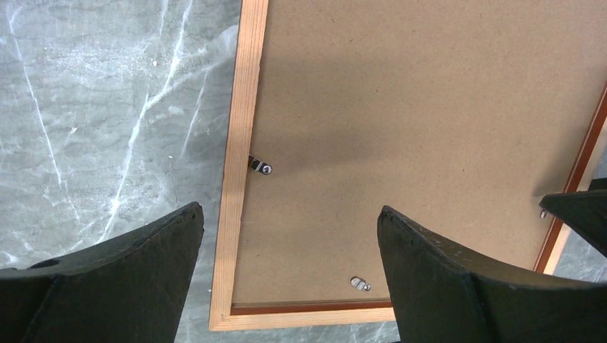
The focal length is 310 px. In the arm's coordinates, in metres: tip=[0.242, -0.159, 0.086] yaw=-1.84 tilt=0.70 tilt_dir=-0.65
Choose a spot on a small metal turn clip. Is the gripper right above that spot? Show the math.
Small metal turn clip: at (258, 164)
Where the gripper would land: (263, 173)
Gap right in the image ≈ -0.004 m
Gap up in the image ≈ 0.007 m
Image right, in the arm's axes = (cos(yaw), sin(yaw)) = (cos(-1.84), sin(-1.84)) = (-0.266, -0.964)
Image up, in the arm's axes = (-sin(yaw), cos(yaw)) = (0.964, -0.266)
Move = gap right · image right + gap up · image up = -0.004 · (-0.266, -0.964) + 0.007 · (0.964, -0.266) = (0.008, 0.002) m
Goal = tip + move = (0.242, -0.159) + (0.008, 0.002) = (0.250, -0.157) m
Distance to move = √(0.008² + 0.002²) = 0.008 m
Lined up (within 0.02 m)? 0.008 < 0.02, so yes
